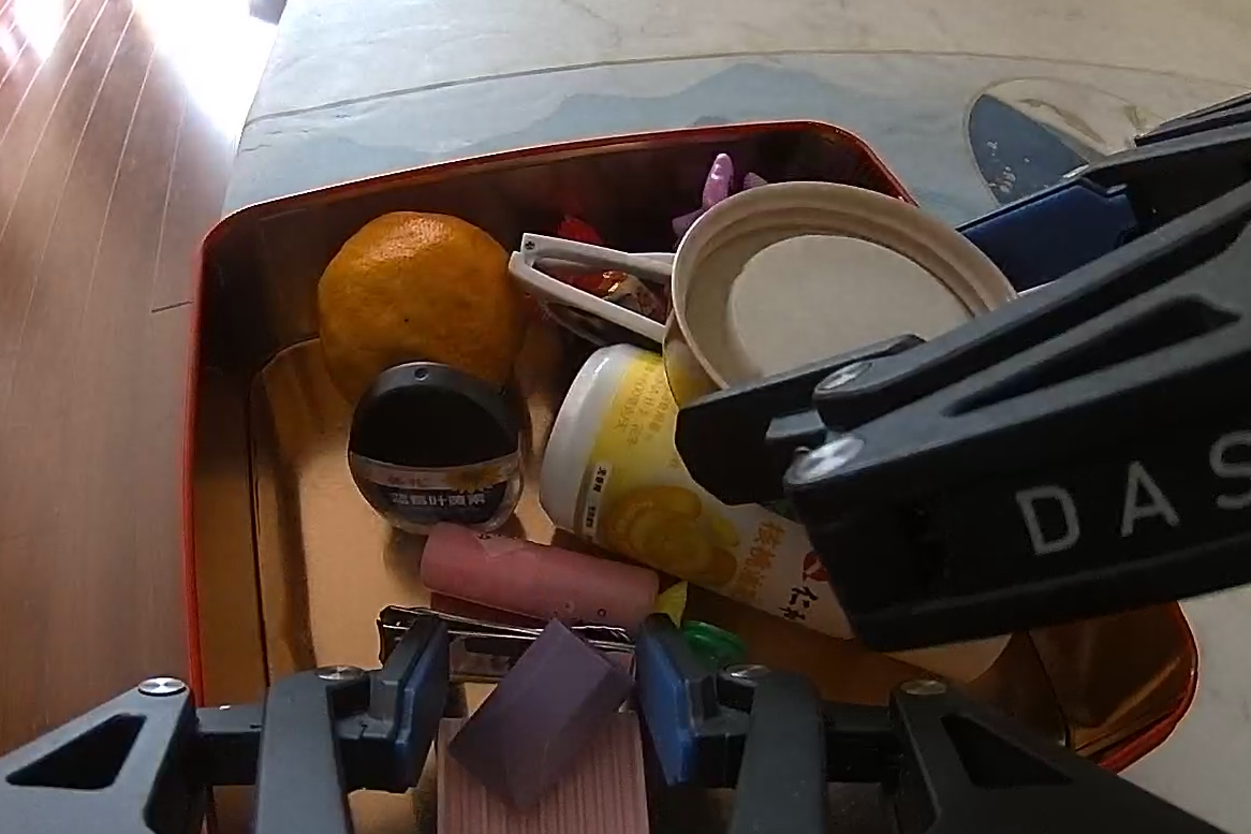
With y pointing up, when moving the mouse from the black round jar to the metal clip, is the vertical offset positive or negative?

negative

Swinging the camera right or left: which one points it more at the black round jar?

left

